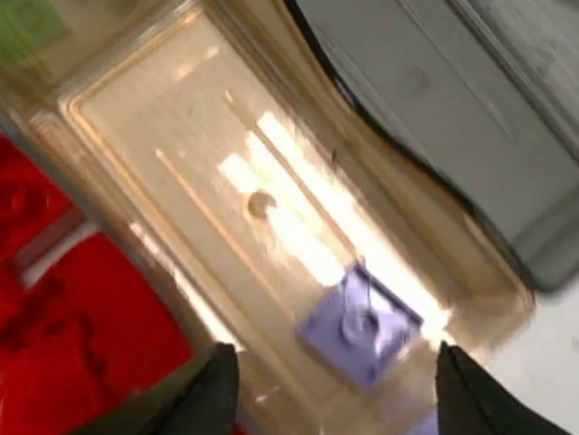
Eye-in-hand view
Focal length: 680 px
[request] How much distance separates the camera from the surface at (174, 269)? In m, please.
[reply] About 0.246 metres
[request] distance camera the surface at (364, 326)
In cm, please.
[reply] About 21.9 centimetres
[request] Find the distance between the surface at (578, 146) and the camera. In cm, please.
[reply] About 25.0 centimetres
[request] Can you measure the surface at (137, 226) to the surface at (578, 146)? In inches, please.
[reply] About 6.5 inches
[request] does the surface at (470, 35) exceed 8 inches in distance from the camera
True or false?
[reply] True
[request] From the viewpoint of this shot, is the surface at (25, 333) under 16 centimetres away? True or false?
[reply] False
